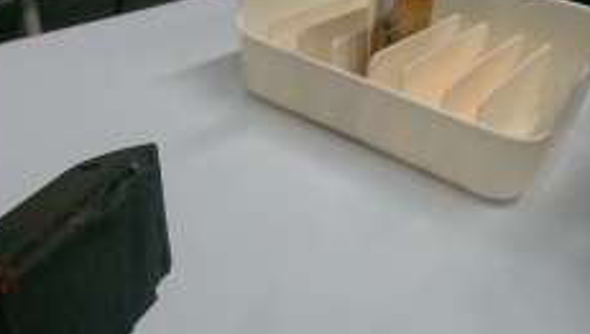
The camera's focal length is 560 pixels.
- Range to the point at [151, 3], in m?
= 2.29
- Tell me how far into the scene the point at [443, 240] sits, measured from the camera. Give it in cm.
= 29
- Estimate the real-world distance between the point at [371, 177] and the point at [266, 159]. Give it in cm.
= 6
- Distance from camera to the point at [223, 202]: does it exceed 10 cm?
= yep
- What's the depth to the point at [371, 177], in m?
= 0.33
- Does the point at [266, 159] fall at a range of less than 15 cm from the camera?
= nope
